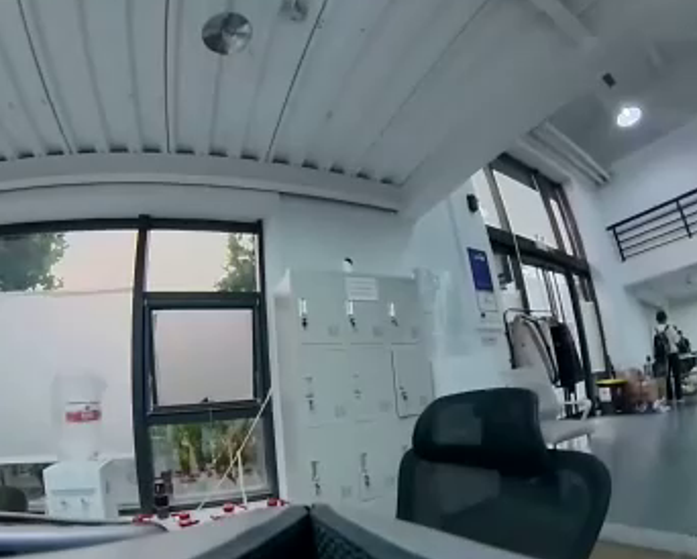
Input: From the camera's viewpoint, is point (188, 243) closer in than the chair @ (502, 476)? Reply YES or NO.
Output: NO
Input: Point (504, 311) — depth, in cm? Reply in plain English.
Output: In camera coordinates, point (504, 311) has a depth of 325.3 centimetres.
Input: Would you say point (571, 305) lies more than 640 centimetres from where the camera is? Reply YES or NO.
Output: NO
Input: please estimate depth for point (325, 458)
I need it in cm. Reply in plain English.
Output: The z-distance from the camera to point (325, 458) is 142.1 centimetres.
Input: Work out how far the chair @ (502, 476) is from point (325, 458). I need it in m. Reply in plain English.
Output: Taking depth into account, the chair @ (502, 476) and point (325, 458) are 1.128 metres apart.
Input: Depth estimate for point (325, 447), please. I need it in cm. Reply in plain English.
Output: Point (325, 447) lies at roughly 144.4 centimetres from the camera.
